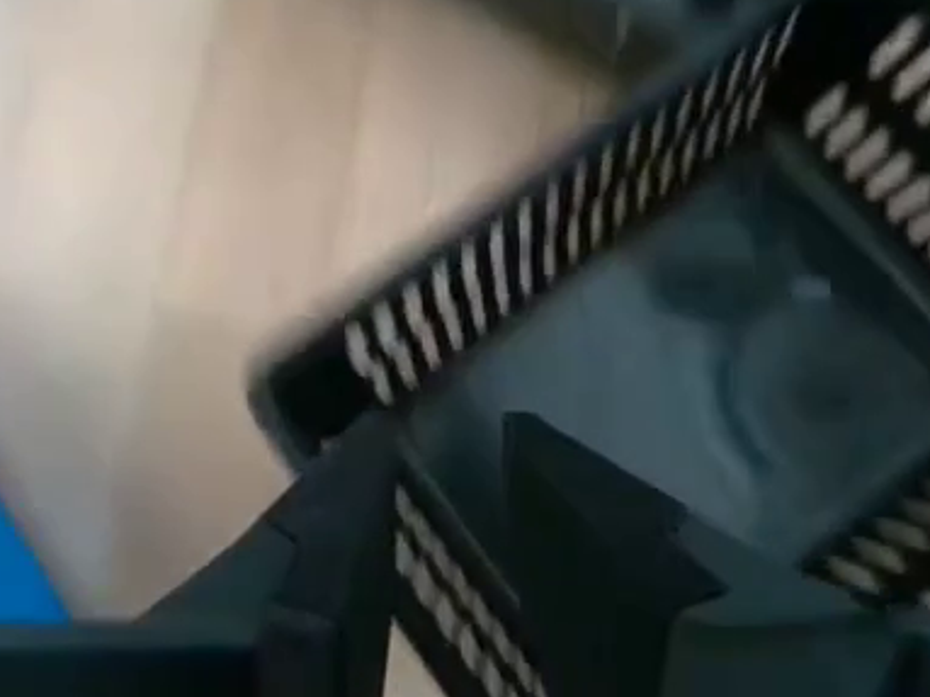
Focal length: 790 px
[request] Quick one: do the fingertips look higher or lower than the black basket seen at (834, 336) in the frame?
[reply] lower
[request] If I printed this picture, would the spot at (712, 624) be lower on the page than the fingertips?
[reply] yes
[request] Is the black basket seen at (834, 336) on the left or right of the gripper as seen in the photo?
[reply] right
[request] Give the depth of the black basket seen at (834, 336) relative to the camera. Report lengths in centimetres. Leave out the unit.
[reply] 19.3
